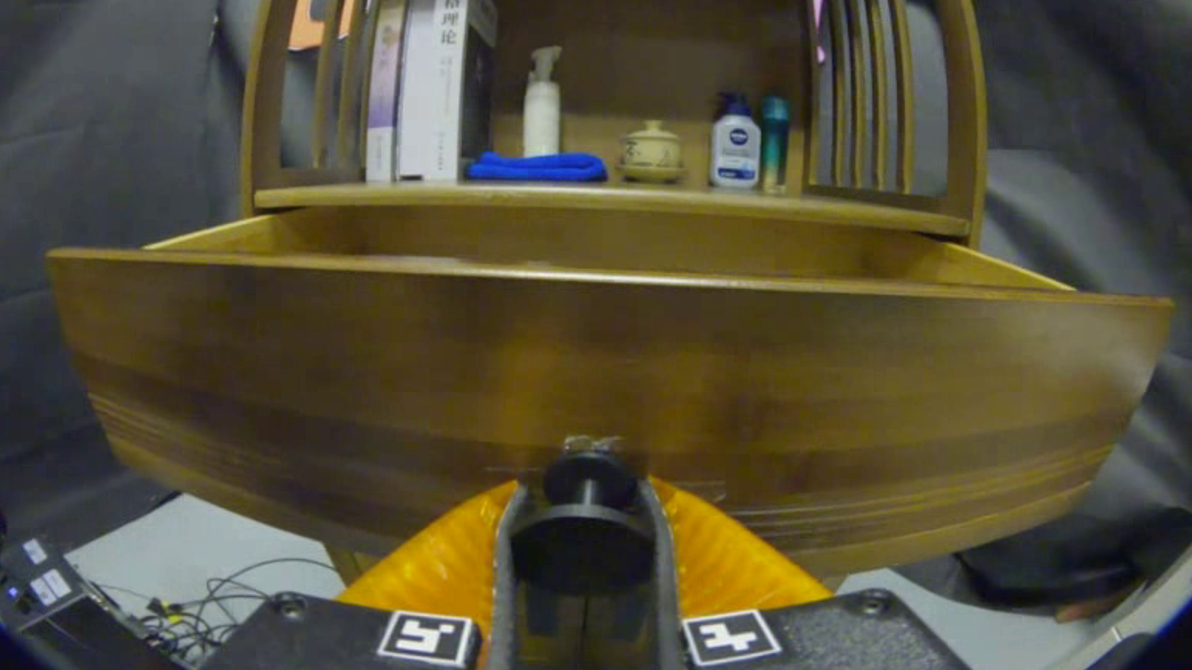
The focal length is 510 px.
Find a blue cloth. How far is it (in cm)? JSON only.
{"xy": [559, 167], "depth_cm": 50.2}
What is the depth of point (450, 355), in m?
0.15
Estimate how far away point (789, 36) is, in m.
0.58
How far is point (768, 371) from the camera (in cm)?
15.4
